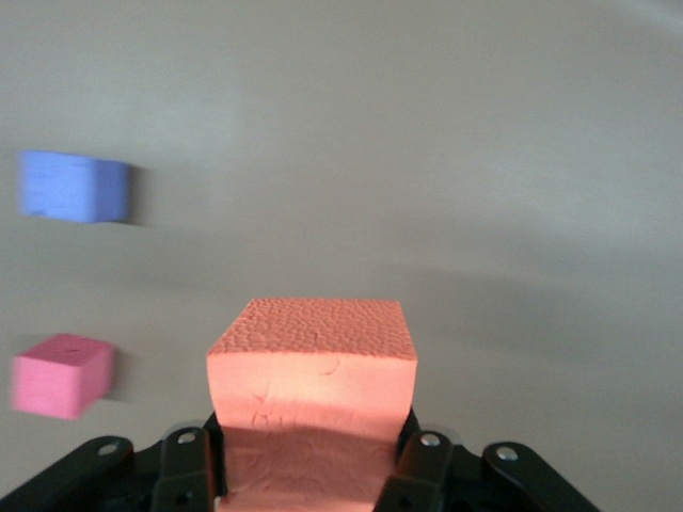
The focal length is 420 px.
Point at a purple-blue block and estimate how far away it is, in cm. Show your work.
Location: (65, 187)
Opposite edges: (70, 220), (77, 155)
Size in pixels = sqrt((77 - 70)^2 + (220 - 155)^2) = 65 px
Physical size ≈ 5.8 cm
Distance from the camera = focal length * physical size / size in pixels = 420 * 5.8 / 65 = 37.5 cm
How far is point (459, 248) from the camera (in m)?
0.432
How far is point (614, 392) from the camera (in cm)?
46.4
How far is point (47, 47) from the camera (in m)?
0.396
